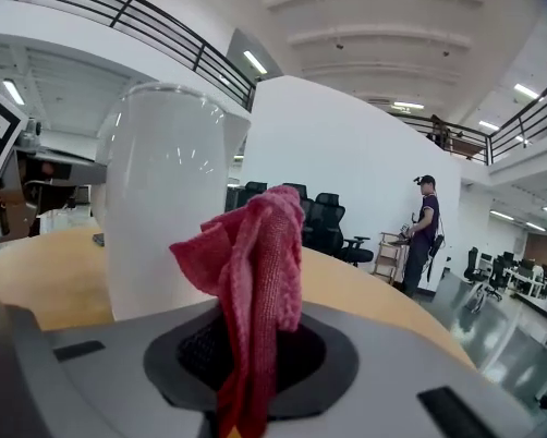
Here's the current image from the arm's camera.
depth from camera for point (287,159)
roughly 307.4 centimetres

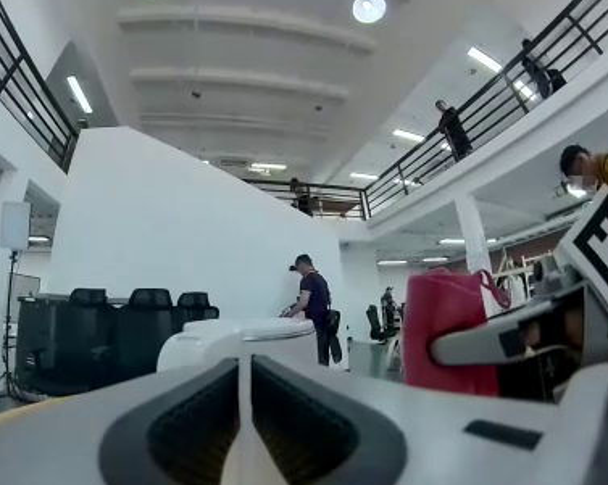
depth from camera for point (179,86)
roughly 498.0 centimetres

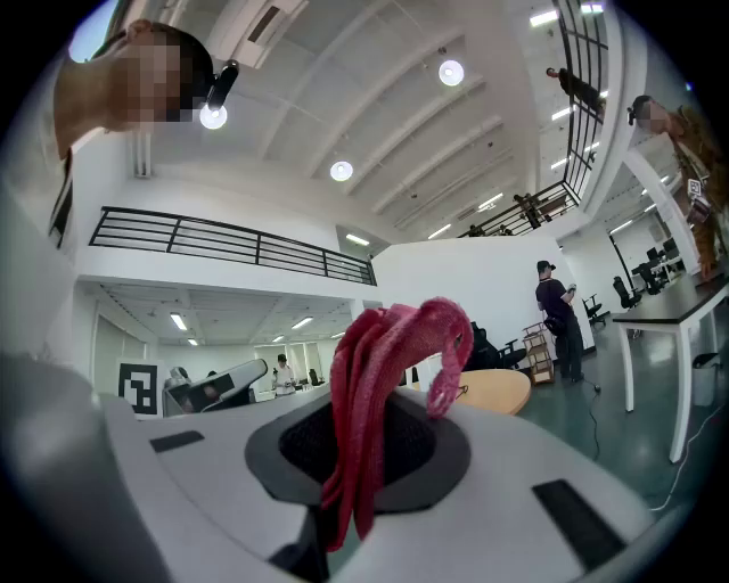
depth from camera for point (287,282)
roughly 301.1 centimetres

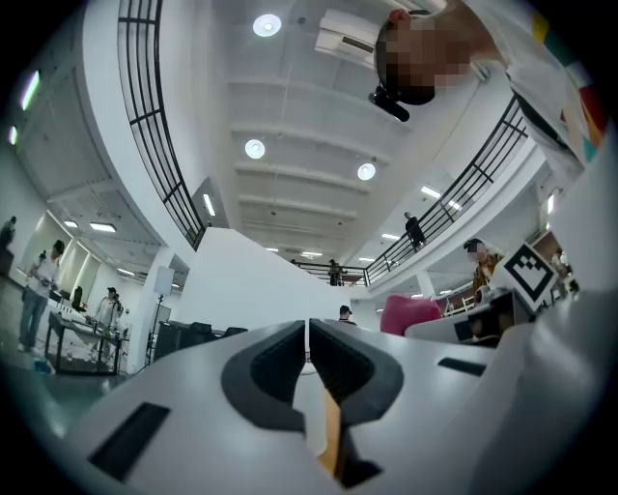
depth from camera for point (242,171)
roughly 517.4 centimetres

